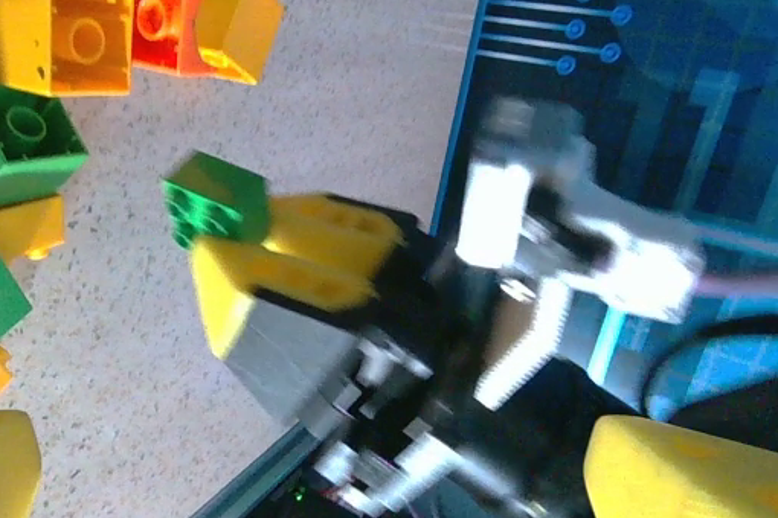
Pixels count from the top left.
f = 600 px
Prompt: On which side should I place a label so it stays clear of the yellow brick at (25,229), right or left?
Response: right

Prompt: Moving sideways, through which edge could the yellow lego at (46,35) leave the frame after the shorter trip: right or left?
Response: left

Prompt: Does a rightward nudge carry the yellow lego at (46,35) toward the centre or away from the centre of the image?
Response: toward the centre

